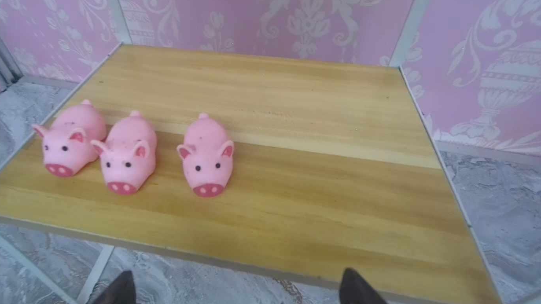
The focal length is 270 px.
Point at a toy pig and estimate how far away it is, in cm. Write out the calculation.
Location: (78, 127)
Endpoints: (60, 114), (85, 165)
Apparent size = √((85 - 60)² + (165 - 114)²) = 57 px
Actual size ≈ 3.6 cm
Distance = focal length · actual size / apparent size = 270 · 3.6 / 57 = 17.1 cm
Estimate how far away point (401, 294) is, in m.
0.125
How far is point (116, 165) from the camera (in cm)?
15.1
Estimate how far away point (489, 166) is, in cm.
37.7
